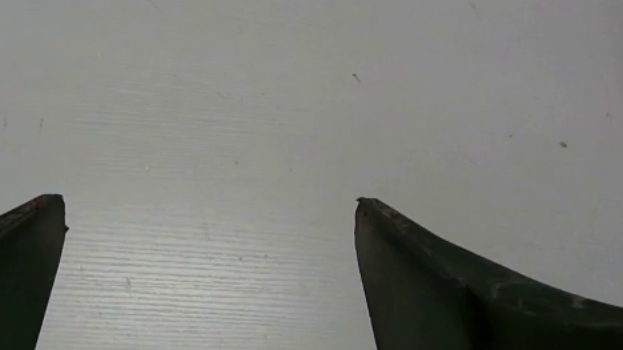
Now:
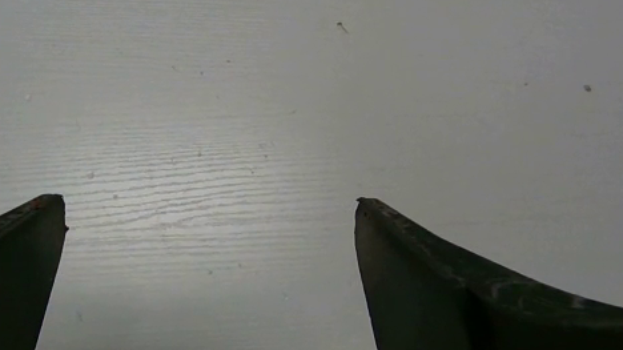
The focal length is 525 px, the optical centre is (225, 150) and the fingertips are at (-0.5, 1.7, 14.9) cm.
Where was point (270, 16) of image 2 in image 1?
[298, 63]
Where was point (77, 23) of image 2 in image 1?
[146, 53]
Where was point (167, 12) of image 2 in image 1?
[216, 52]
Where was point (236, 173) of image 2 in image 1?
[263, 182]
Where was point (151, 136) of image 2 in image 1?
[198, 144]
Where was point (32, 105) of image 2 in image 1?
[104, 111]
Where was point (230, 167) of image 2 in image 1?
[259, 176]
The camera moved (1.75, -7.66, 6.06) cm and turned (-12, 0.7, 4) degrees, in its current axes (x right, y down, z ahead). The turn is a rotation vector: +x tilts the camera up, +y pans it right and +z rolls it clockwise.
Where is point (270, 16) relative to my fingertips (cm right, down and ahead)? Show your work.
Same point in image 1: (298, 63)
Lens distortion: small
Corrected for the turn = (298, 63) rotated by (12, -0.7, -4) degrees = (285, -61)
Disparity in y = -61 − 16 = -77 px
Pixels from centre = -61 − 150 = -211 px
Depth = (focal length × move down − pixels from centre × move ahead) / disparity = (525 × (-7.66) − (-211) × 6.06) / (-77) = (-4021.5 − (-1278.66)) / (-77) = -2742.84 / (-77) = 35.6 cm
Right of the camera = (x − centre x) × depth / focal length = (270 − 225) × 35.6 / 525 = 3.1 cm
Down from the camera = (y − centre y) × depth / focal length = (16 − 150) × 35.6 / 525 = -9.1 cm
From the fingertips = (right, down, depth) − fingertips = (3.1, -9.1, 35.6) − (-0.5, 1.7, 14.9) = (3.6, -10.8, 20.7) cm
Between the fingers? no
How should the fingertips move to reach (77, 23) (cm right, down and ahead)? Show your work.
Same point in image 1: (146, 53)
Lens distortion: small
Corrected for the turn = (146, 53) rotated by (12, -0.7, -4) degrees = (123, -61)
Disparity in y = -61 − 23 = -84 px
Pixels from centre = -61 − 150 = -211 px
Depth = (focal length × move down − pixels from centre × move ahead) / disparity = (525 × (-7.66) − (-211) × 6.06) / (-84) = (-4021.5 − (-1278.66)) / (-84) = -2742.84 / (-84) = 32.7 cm
Right of the camera = (x − centre x) × depth / focal length = (77 − 225) × 32.7 / 525 = -9.2 cm
Down from the camera = (y − centre y) × depth / focal length = (23 − 150) × 32.7 / 525 = -7.9 cm
From the fingertips = (right, down, depth) − fingertips = (-9.2, -7.9, 32.7) − (-0.5, 1.7, 14.9) = (-8.7, -9.6, 17.8) cm
Between the fingers? no
